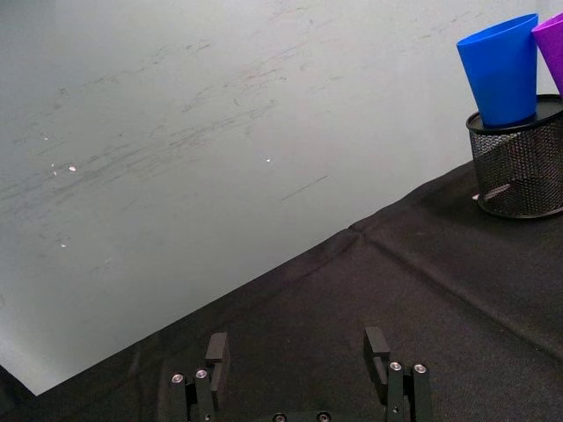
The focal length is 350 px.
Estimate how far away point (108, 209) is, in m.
0.62
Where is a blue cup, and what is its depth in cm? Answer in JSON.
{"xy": [499, 54], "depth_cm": 29.0}
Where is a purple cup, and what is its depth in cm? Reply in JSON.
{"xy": [548, 32], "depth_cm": 26.4}
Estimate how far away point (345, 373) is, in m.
0.27
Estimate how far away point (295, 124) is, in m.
0.70
